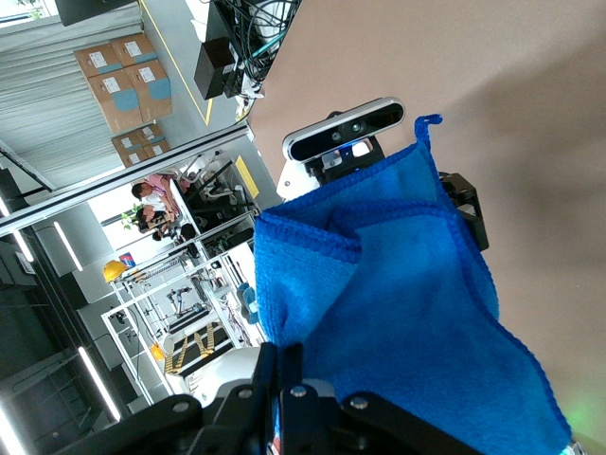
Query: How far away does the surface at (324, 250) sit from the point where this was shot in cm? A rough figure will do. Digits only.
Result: 15
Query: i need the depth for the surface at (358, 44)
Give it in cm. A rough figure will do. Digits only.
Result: 69
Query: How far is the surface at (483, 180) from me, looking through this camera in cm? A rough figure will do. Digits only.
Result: 59
